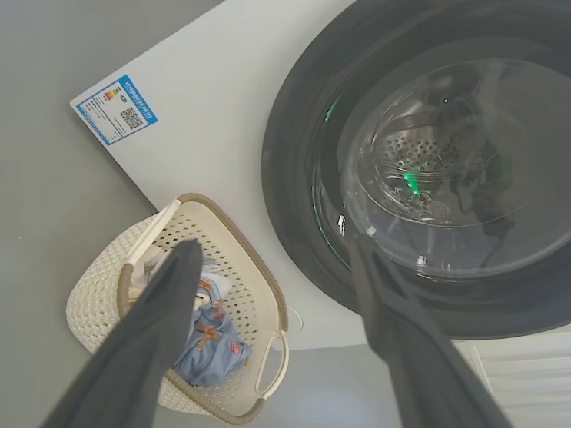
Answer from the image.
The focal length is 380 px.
(1) width of the blue label sticker more than 10 cm? Answer in JSON.
Solution: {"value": false}
(2) Starting from the basket located at (x=191, y=218), which way in the image do you go to reach the blue label sticker: up or down? Answer in JSON.
Solution: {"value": "up"}
(3) answer left or right: which way must the basket located at (x=191, y=218) move to be horizontally centred in the image? Answer in JSON.
Solution: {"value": "right"}
(4) Picture the camera frozen in place: which way must the blue label sticker move to reach the horizontal centre of the image? Answer in JSON.
Solution: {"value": "right"}
